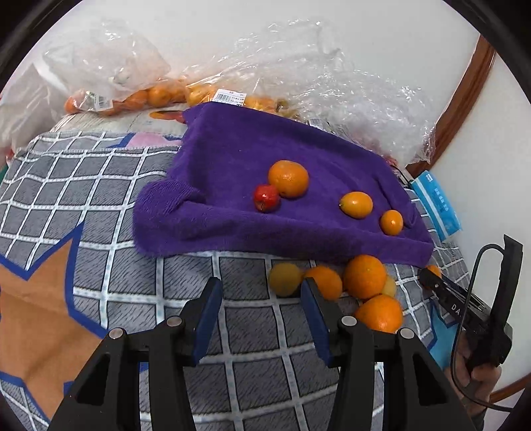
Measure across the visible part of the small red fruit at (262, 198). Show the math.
Physical size: about 2.3 cm
Edge pixels: (253, 198), (279, 198)
Size in the image = 279 - 253 = 26 px
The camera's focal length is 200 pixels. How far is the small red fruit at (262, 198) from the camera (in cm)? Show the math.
Depth = focal length * physical size / size in the image = 200 * 2.3 / 26 = 17.7 cm
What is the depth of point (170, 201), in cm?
11.7
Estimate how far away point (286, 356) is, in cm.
11.9
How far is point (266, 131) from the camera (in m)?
0.27
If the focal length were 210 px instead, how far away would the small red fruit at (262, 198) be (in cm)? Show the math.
Depth = focal length * physical size / size in the image = 210 * 2.3 / 26 = 18.6 cm
